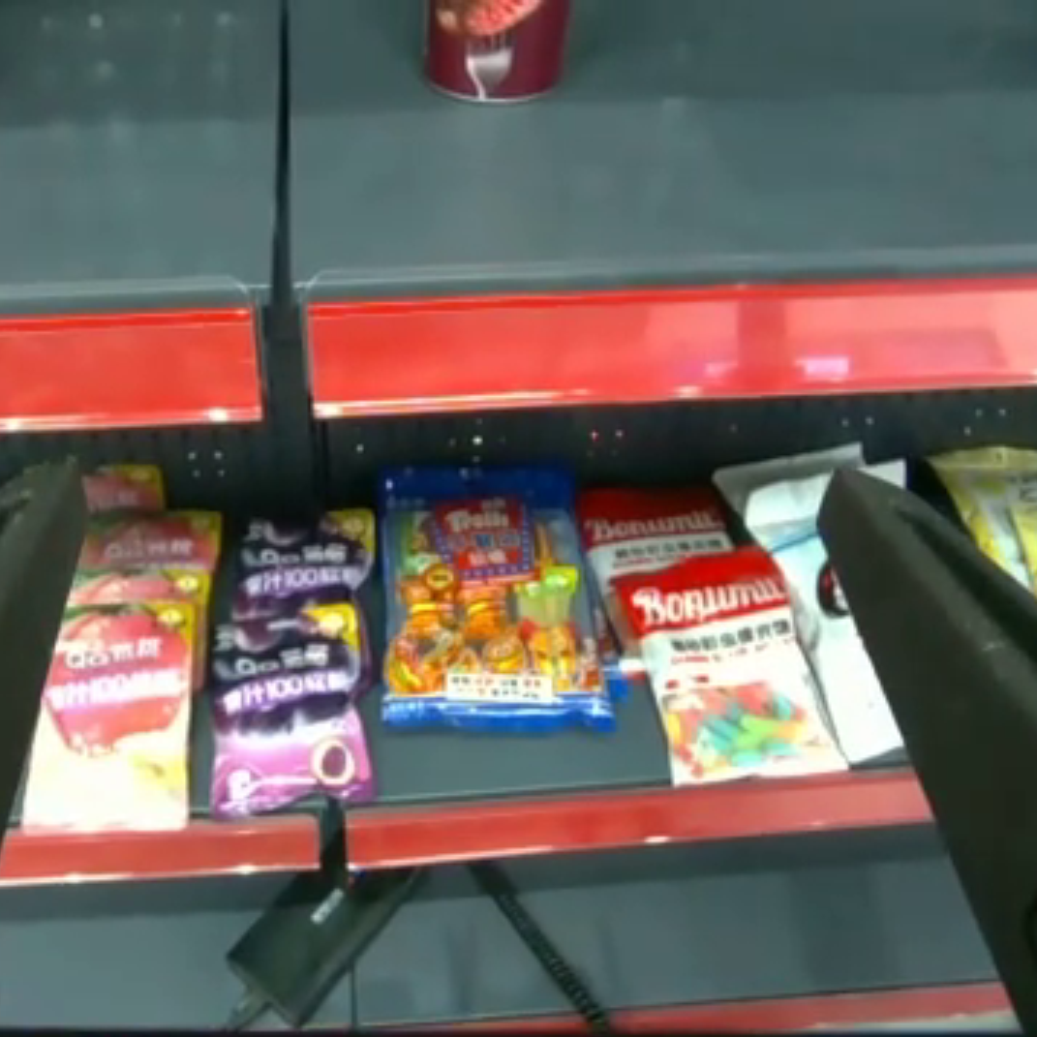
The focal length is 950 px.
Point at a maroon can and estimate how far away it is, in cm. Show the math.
Position in the image: (515, 59)
Opposite edges: (425, 50), (562, 50)
Apparent size = 562 - 425 = 137 px
True size ≈ 5.9 cm
Distance = focal length × true size / apparent size = 950 × 5.9 / 137 = 40.9 cm
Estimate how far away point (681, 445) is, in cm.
76.4
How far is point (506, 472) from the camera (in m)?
0.749
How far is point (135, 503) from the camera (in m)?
0.746
